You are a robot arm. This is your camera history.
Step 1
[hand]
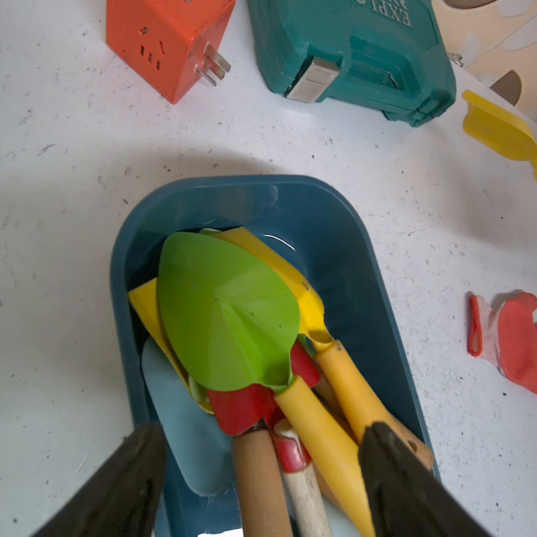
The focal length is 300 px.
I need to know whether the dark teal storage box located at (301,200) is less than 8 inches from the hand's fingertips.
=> yes
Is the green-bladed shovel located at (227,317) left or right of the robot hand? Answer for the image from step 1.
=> I'd say left.
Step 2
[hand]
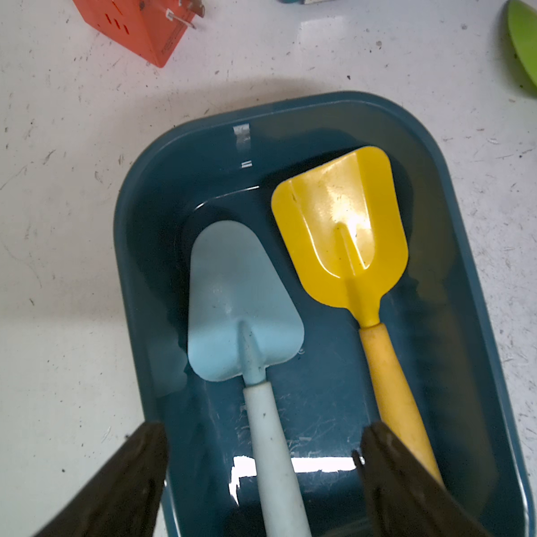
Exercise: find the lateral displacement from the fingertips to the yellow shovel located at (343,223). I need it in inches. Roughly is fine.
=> About 2 inches right, I think.
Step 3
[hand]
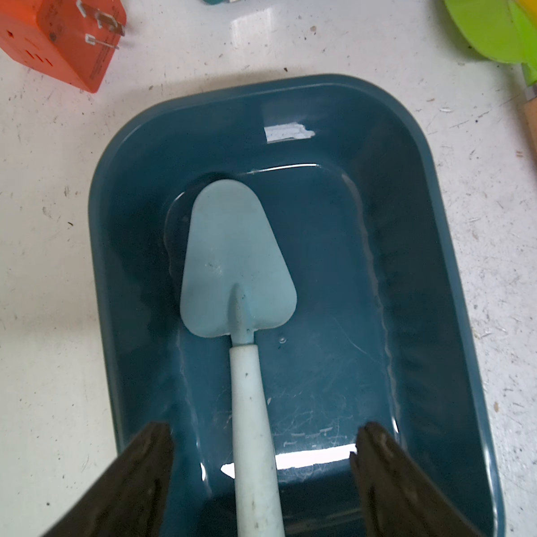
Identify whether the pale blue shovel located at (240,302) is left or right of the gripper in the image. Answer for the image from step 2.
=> From what I can see, left.
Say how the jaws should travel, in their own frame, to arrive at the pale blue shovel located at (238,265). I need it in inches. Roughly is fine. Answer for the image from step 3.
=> It's 1 inch left, 0 inches up and 4 inches forward.
